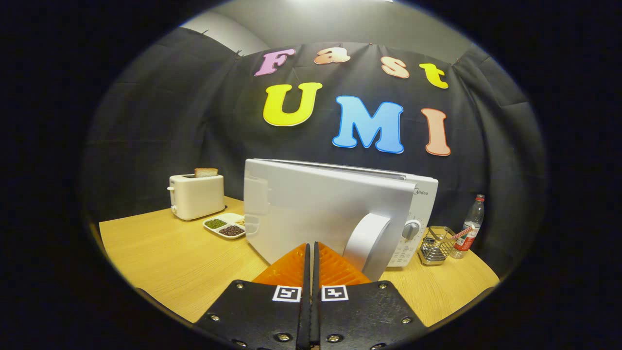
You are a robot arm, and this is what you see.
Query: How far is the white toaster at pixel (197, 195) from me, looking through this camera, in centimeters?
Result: 43.5
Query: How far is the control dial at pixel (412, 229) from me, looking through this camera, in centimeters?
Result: 24.8
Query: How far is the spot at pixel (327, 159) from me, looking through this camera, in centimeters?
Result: 71.0
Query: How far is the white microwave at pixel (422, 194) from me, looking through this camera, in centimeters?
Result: 24.4
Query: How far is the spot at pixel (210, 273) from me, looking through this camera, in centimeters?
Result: 20.0
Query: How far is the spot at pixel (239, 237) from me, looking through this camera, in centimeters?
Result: 37.1
